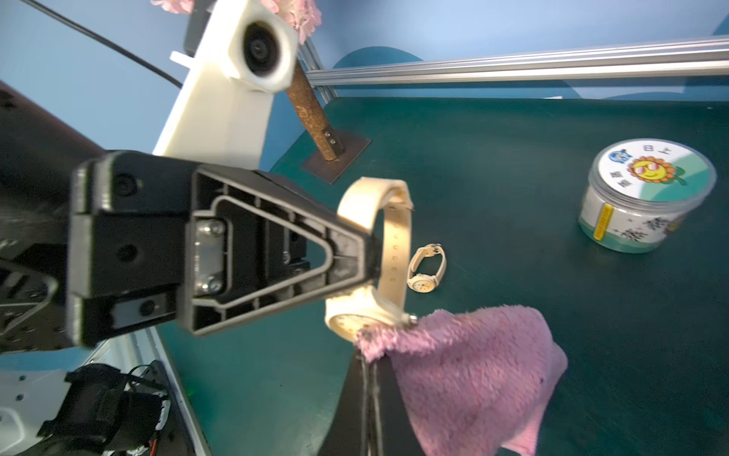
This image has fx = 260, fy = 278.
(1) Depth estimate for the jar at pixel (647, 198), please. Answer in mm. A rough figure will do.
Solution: ~242 millimetres
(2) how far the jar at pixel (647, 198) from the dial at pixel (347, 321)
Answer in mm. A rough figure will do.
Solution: ~313 millimetres
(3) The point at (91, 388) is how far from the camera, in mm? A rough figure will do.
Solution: ~325 millimetres
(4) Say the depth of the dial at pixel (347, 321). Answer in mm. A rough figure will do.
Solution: ~107 millimetres
